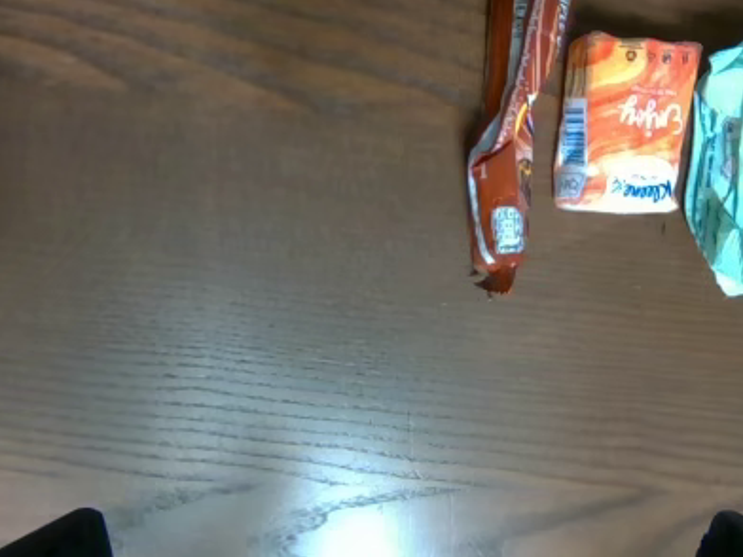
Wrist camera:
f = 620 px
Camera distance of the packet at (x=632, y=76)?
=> Maybe 25.6 centimeters.
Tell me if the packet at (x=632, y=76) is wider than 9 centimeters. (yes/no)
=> No
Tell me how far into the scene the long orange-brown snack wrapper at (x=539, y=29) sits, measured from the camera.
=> 24.2 centimeters, roughly.
